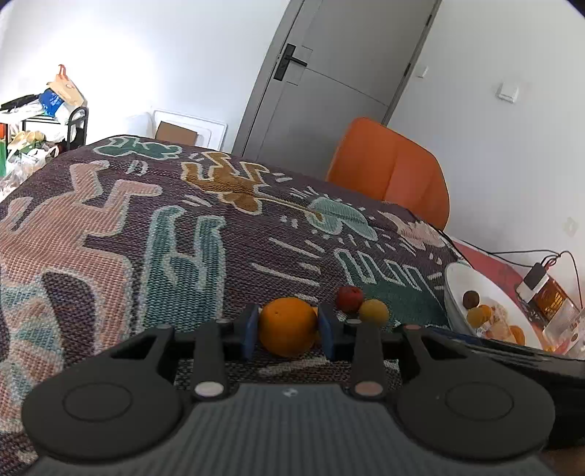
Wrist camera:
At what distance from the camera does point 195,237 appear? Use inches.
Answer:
About 9.1 in.
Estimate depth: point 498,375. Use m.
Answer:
That's 0.052 m.
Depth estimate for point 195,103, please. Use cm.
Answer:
Close to 136.7 cm.
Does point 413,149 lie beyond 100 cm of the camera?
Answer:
No.
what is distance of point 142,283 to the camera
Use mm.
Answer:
167 mm from the camera.
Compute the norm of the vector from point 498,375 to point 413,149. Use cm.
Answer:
Somewhere around 91.1 cm.
